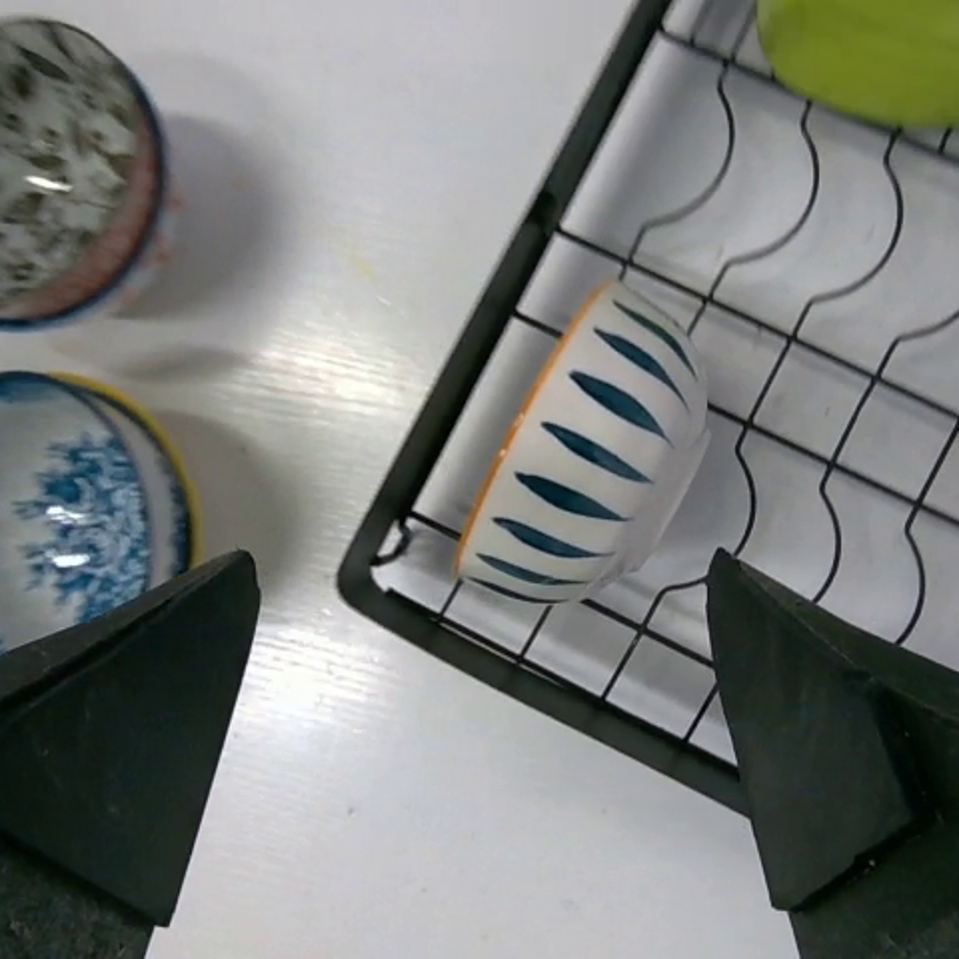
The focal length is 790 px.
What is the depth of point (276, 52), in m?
0.347
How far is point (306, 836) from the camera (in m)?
0.340
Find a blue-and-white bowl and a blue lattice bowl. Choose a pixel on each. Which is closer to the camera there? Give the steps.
Blue-and-white bowl: at (598, 460), depth ≈ 21.4 cm
Blue lattice bowl: at (24, 500), depth ≈ 32.5 cm
Comparison: 21.4 < 32.5
Closer: blue-and-white bowl
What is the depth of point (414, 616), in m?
0.290
